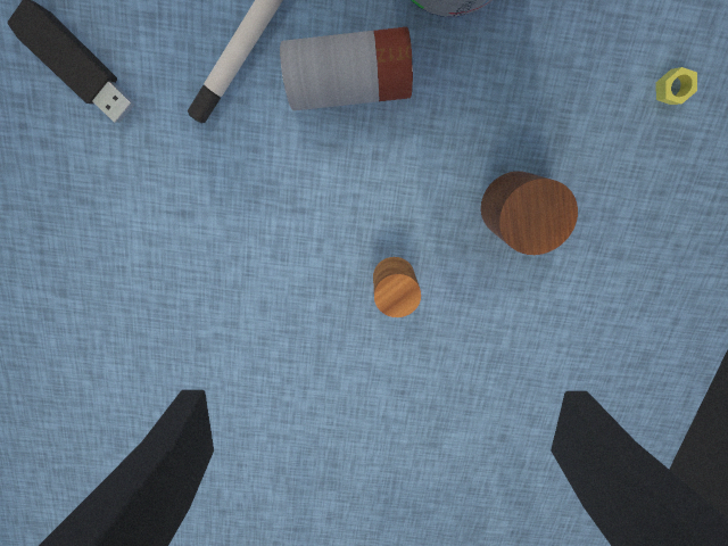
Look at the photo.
Question: For the cylinder seen at (396, 287) and the battery seen at (347, 68), whose distance to the camera is larger?
Answer: The cylinder.

Question: For the USB stick seen at (69, 59) and the spot at (33, 489), whose distance to the camera is larger?
Answer: The spot at (33, 489).

Question: For the spot at (654, 142) and the spot at (346, 540), whose distance to the camera is larger?
Answer: The spot at (346, 540).

Question: How much distance separates the camera from the nut seen at (685, 87)? No need to be exact.
Answer: 178 millimetres.

